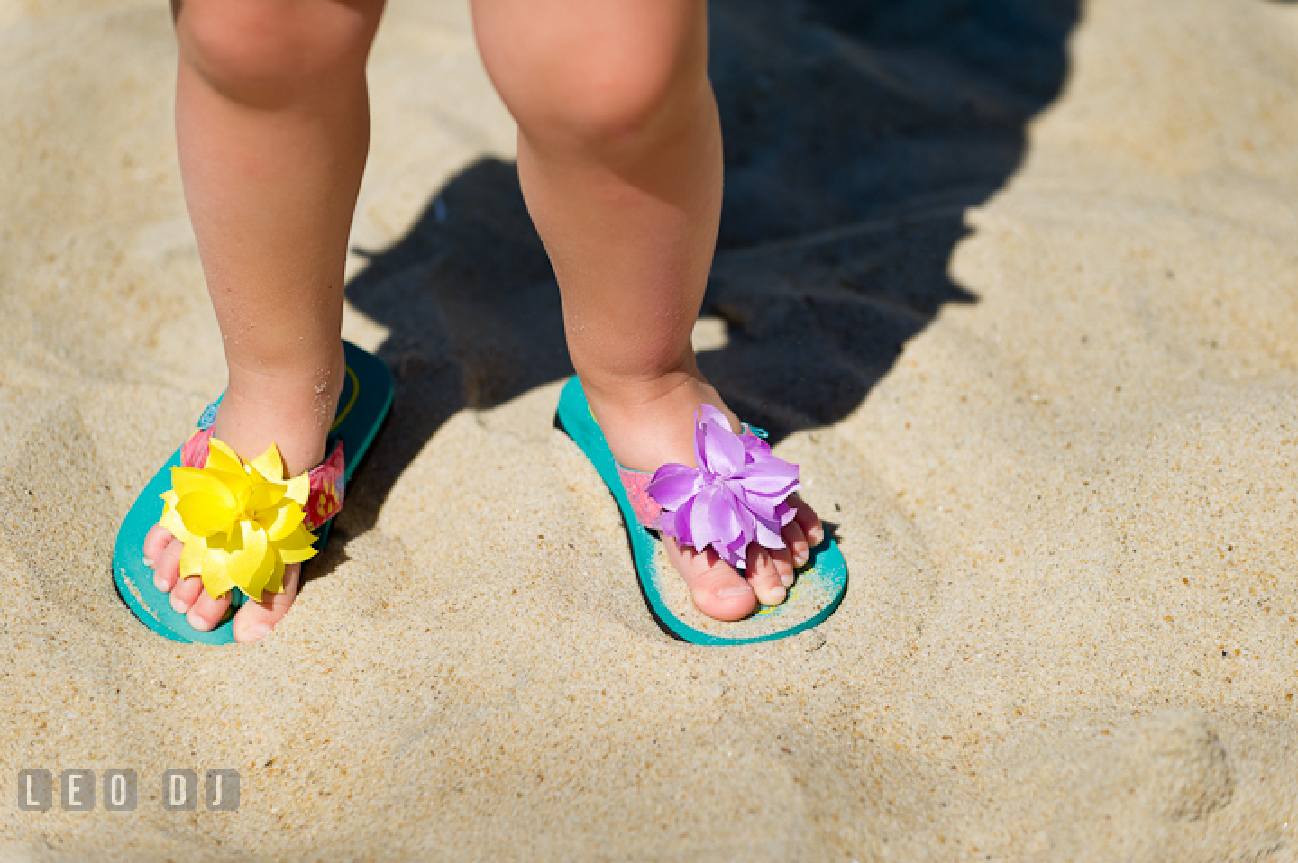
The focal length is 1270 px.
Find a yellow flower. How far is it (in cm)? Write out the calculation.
Pixel: (238, 521)
Opposite edges: (191, 467), (282, 590)
Size in the image = sqrt((282 - 191)**2 + (590 - 467)**2) = 153 px
Real size ~ 6.2 cm
Depth = focal length * real size / size in the image = 1270 * 6.2 / 153 = 51.5 cm
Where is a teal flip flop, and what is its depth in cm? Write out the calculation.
Pixel: (146, 508)
Opposite edges: (128, 602), (388, 372)
Size in the image = sqrt((388 - 128)**2 + (602 - 372)**2) = 347 px
Real size ~ 15.3 cm
Depth = focal length * real size / size in the image = 1270 * 15.3 / 347 = 56.0 cm
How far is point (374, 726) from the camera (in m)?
0.486
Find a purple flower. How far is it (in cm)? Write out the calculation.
Pixel: (725, 492)
Opposite edges: (664, 465), (783, 539)
Size in the image = sqrt((783 - 664)**2 + (539 - 465)**2) = 140 px
Real size ~ 5.7 cm
Depth = focal length * real size / size in the image = 1270 * 5.7 / 140 = 51.7 cm
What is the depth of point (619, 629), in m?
0.510
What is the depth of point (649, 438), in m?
0.531
